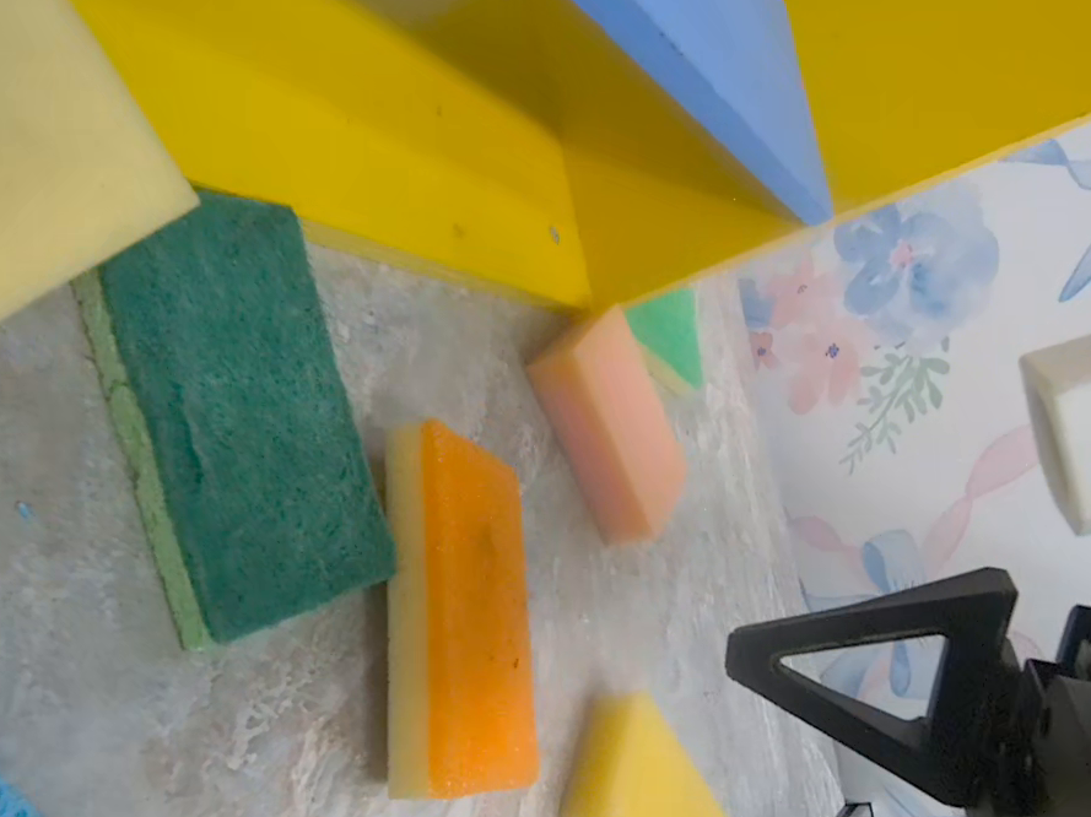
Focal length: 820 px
[INFO] farther object (the orange sponge near (462, 735) | the yellow sponge near (642, 796)): The yellow sponge
[INFO] the orange sponge near (462, 735) longest dimension: 11.4cm
[INFO] the green sponge near (200, 306) camera distance: 22.7cm
[INFO] 3D dist the orange sponge near (462, 735) to the yellow sponge near (642, 796): 12.8cm
